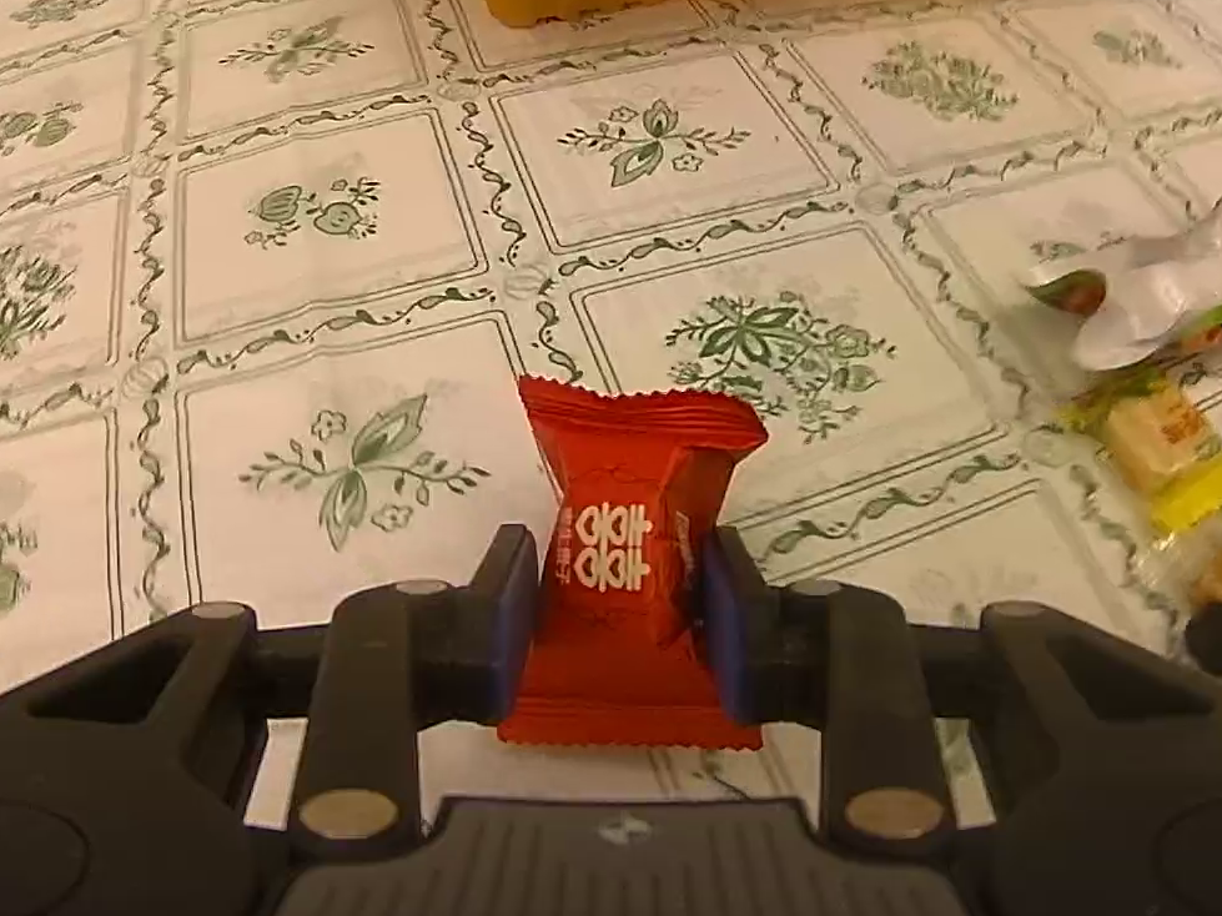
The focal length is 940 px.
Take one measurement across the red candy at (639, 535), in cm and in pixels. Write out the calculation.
Physical span ≈ 5.8 cm
Endpoints: (628, 746), (648, 394)
Span in pixels = √((648 − 628)² + (746 − 394)²) = 353 px
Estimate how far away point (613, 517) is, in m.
0.141
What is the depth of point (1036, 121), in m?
0.281
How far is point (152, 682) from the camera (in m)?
0.080
